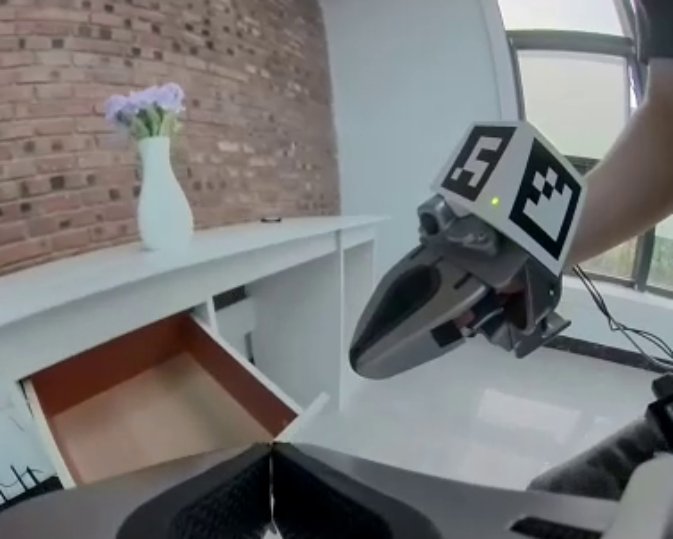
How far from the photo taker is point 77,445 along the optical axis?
0.23 metres

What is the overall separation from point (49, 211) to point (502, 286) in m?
1.00

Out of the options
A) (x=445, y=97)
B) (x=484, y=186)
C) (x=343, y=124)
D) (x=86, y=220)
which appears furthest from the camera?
(x=343, y=124)

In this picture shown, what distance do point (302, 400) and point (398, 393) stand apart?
433 millimetres

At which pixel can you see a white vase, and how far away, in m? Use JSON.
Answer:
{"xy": [163, 200], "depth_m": 0.425}

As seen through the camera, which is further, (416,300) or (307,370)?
(307,370)

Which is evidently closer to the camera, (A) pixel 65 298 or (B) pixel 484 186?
(B) pixel 484 186

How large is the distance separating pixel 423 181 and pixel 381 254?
574 mm

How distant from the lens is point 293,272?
984mm

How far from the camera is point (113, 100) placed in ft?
1.09

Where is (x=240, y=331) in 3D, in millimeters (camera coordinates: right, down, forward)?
(-414, 267, 1098)

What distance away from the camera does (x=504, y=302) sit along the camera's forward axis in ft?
0.62

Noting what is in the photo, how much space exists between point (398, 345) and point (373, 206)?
1.84m

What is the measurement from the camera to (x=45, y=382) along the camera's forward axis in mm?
229

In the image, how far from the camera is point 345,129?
6.160ft

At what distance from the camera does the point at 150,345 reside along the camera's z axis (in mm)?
399

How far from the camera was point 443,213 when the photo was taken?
7.86 inches

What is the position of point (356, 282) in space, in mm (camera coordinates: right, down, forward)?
(87, 58, 1207)
